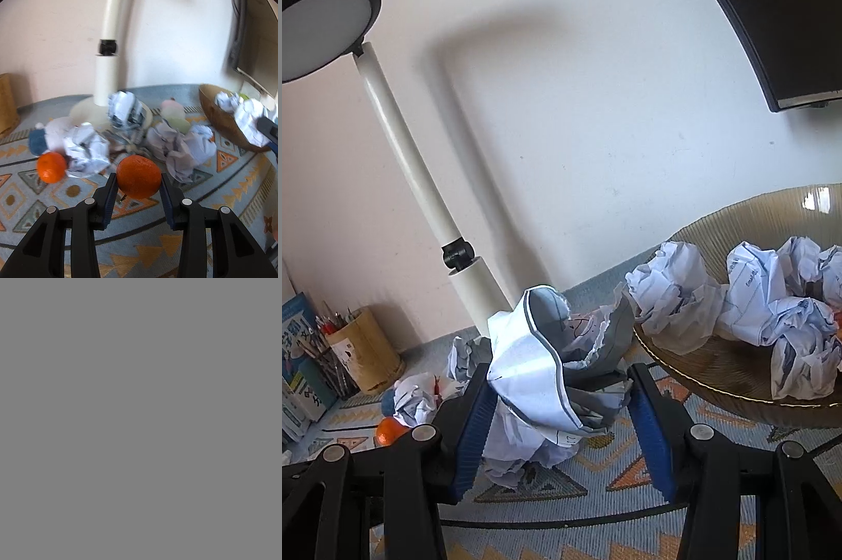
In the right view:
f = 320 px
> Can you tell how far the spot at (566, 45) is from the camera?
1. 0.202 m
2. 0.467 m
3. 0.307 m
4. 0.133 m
3
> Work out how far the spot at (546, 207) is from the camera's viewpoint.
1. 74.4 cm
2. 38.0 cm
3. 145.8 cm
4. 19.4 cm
2
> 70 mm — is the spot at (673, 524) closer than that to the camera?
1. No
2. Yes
1
